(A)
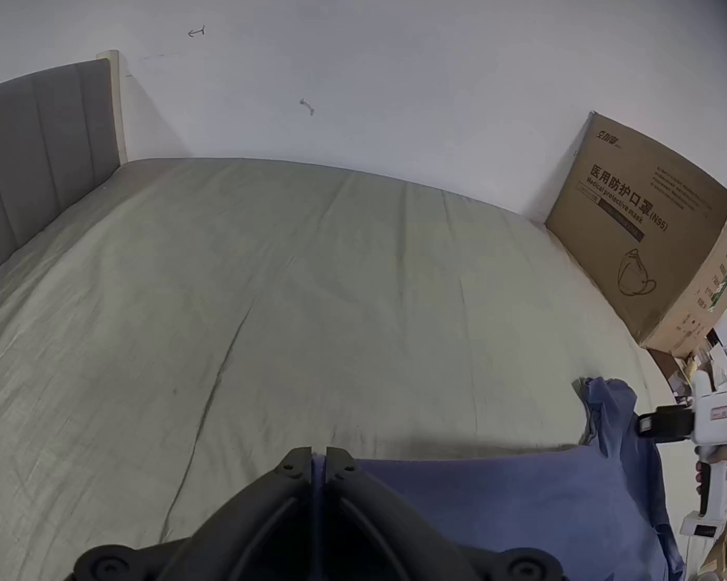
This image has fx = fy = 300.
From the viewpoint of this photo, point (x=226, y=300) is 33 centimeters away.
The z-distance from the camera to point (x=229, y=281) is 36 centimeters.
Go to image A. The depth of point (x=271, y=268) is 40 centimeters.
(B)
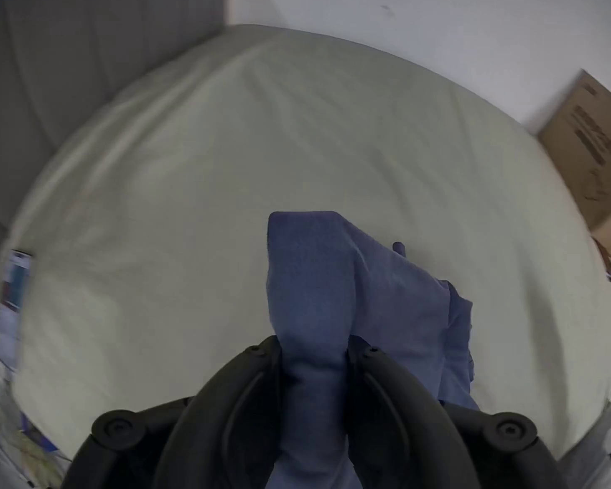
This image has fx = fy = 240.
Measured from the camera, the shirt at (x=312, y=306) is 11 centimeters away.
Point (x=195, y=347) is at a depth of 17 centimeters.
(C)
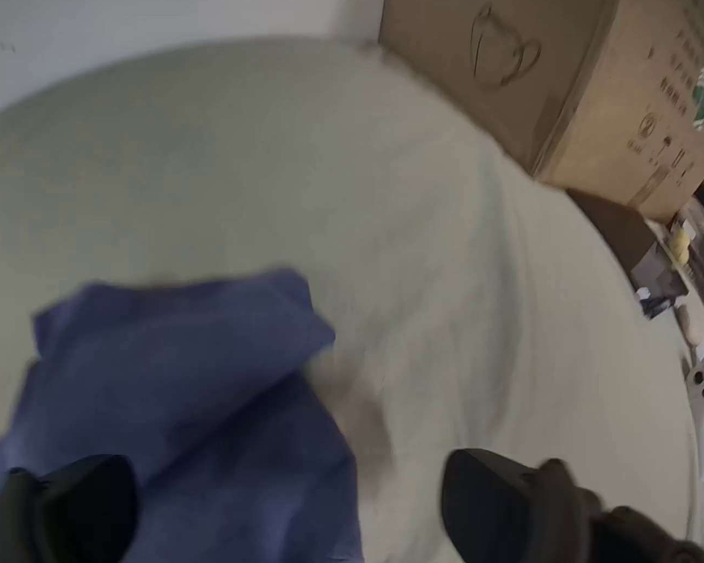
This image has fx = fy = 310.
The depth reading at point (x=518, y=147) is 33 centimeters.
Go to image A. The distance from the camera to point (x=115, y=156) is 63 centimeters.
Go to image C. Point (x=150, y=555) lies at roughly 7 centimeters from the camera.
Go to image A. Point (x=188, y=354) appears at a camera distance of 26 centimeters.
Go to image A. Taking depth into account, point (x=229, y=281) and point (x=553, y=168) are 110 centimeters apart.
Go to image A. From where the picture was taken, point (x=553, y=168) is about 89 centimeters away.
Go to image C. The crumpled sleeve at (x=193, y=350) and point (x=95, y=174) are 22 centimeters apart.
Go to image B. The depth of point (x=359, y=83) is 44 centimeters.
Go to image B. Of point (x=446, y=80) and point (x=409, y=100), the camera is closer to point (x=409, y=100).
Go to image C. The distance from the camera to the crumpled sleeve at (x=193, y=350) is 12 centimeters.
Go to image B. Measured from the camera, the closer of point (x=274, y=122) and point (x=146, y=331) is point (x=146, y=331).
